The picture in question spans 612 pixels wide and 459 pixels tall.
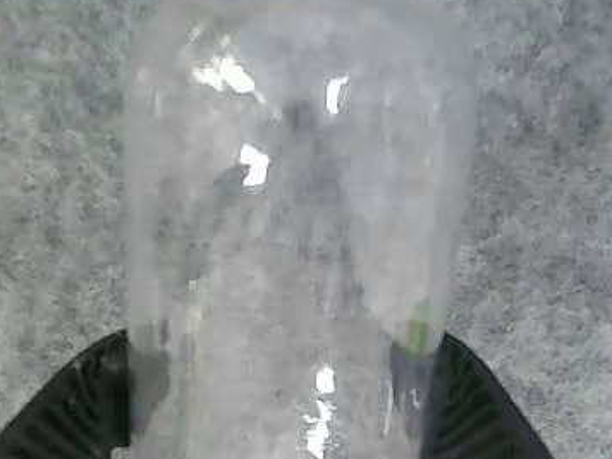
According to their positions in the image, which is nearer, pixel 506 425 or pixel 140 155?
pixel 506 425

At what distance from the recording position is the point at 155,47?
4.71 inches

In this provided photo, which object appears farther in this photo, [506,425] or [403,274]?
[403,274]

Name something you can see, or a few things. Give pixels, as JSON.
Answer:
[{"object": "capless clear bottle", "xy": [296, 207]}]

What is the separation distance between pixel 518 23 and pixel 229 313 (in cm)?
6.7

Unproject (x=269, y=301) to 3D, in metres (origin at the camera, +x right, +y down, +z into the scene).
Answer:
(-0.006, 0.012, 0.129)

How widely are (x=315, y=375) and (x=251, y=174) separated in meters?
0.037

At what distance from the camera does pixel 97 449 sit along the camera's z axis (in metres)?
0.098

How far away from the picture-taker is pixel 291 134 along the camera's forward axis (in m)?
0.119

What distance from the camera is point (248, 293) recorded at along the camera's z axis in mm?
128

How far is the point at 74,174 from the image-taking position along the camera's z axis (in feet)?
0.423

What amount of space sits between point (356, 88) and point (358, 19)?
10mm

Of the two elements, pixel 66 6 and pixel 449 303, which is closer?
pixel 66 6

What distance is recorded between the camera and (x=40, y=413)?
4.01 inches

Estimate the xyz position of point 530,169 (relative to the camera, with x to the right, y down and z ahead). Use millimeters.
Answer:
(39, -10, 134)

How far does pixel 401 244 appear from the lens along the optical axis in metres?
0.127

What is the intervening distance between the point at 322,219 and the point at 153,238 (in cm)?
2.8

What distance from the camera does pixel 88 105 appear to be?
0.125m
